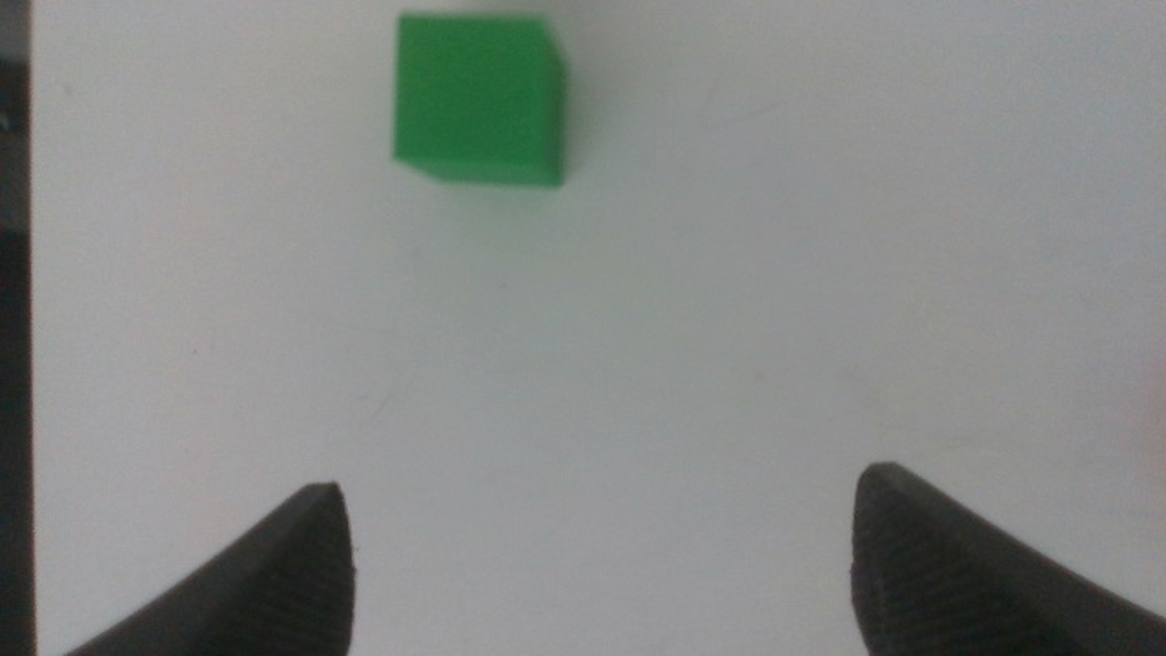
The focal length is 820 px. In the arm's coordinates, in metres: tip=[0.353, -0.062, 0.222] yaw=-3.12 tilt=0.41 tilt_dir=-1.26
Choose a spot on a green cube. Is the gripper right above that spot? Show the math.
Green cube: pixel (478, 97)
Where the gripper would land: (667, 409)
Offset right in the image ≈ -0.054 m
Offset up in the image ≈ 0.108 m
Image right, in the arm's axes = (cos(yaw), sin(yaw)) = (cos(-3.12), sin(-3.12)) = (-1.000, -0.022)
Image up, in the arm's axes = (-sin(yaw), cos(yaw)) = (0.022, -1.000)
Move = offset right × image right + offset up × image up = -0.054 × (-1.000, -0.022) + 0.108 × (0.022, -1.000) = (0.056, -0.107) m
Goal = tip + move = (0.353, -0.062) + (0.056, -0.107) = (0.409, -0.169) m
Distance to move = √(0.056² + (-0.107)²) = 0.121 m
Lined up (within 0.02 m)? 0.121 ≥ 0.02, so no
